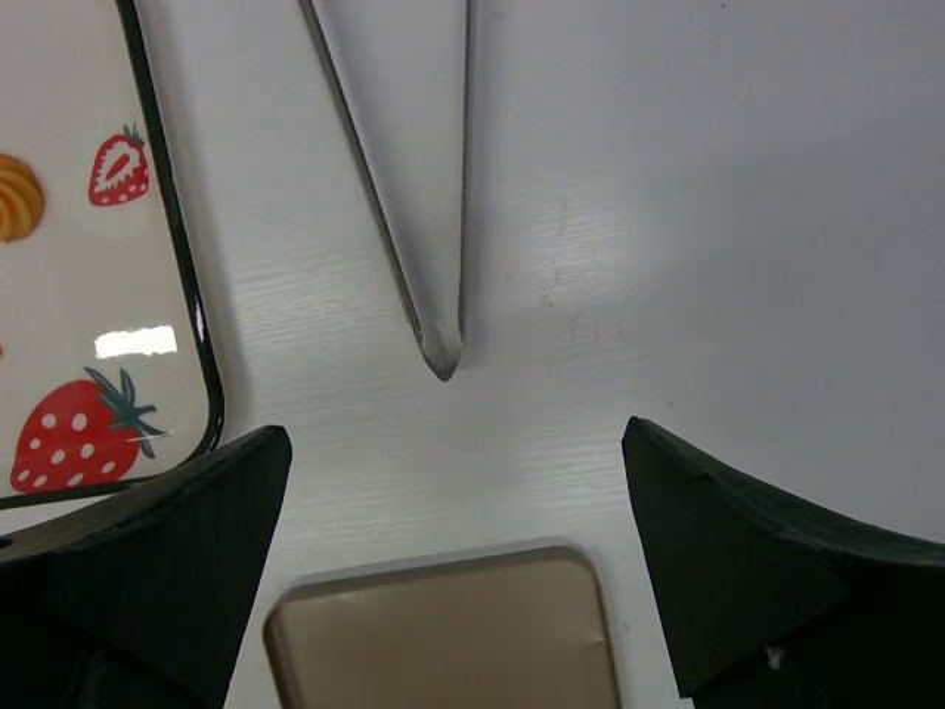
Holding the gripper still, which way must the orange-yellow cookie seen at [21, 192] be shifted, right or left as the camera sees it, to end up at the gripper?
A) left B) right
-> B
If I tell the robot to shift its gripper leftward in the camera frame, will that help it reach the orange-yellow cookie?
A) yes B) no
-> A
